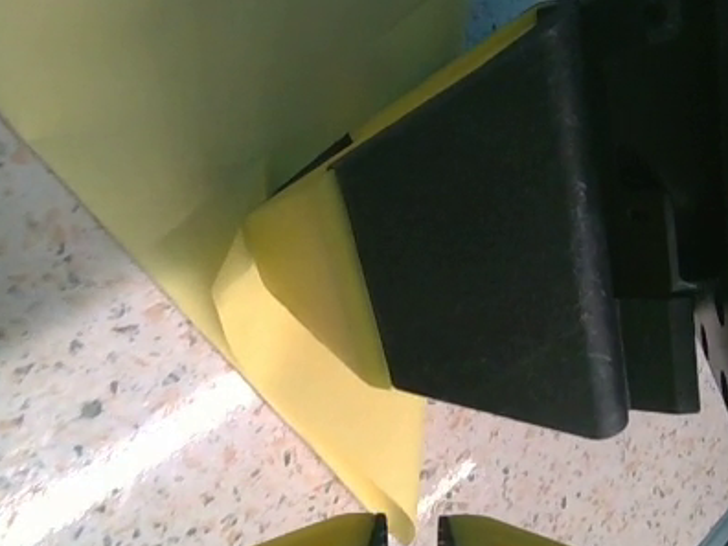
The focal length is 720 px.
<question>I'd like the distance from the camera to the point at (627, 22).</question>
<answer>Approximately 8.7 cm</answer>
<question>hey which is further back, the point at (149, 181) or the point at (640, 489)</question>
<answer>The point at (640, 489)</answer>
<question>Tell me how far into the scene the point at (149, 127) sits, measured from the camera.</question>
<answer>Approximately 12.9 cm</answer>
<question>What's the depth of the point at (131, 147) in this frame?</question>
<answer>Approximately 12.8 cm</answer>
